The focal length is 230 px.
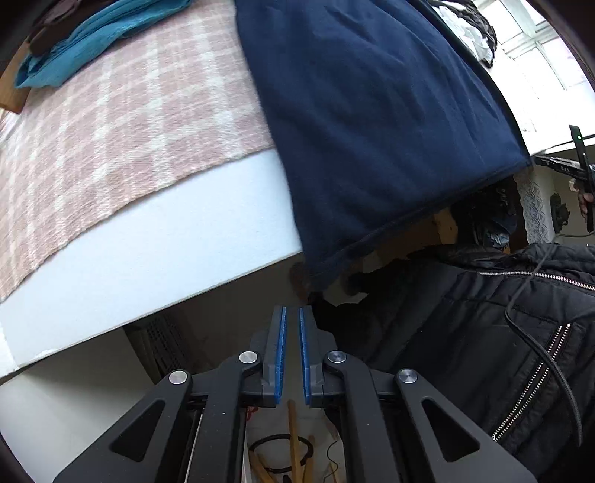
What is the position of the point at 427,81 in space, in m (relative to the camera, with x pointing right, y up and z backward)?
(0.142, 0.182, -0.162)

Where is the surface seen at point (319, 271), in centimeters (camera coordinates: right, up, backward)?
(1.8, -1.4, -16.1)

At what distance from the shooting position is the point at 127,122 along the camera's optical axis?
131 mm

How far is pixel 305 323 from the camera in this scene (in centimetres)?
10.0

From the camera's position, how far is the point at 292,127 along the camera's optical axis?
0.490 feet

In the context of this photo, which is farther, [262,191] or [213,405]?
[262,191]

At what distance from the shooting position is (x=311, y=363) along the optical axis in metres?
0.07

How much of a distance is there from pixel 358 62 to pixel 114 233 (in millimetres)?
238

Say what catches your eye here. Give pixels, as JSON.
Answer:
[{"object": "black zipped jacket", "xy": [502, 334]}, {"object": "cable", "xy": [561, 376]}]

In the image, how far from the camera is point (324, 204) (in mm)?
155

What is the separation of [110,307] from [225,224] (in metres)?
0.11

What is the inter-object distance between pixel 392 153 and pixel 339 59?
94 mm

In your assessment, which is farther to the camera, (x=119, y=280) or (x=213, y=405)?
(x=119, y=280)

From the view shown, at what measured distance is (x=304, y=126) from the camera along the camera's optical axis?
0.486 ft

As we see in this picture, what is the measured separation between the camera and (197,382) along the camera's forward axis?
2.61 inches

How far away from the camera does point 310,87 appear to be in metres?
0.14

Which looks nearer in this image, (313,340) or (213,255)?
(313,340)

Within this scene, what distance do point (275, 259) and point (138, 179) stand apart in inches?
4.71
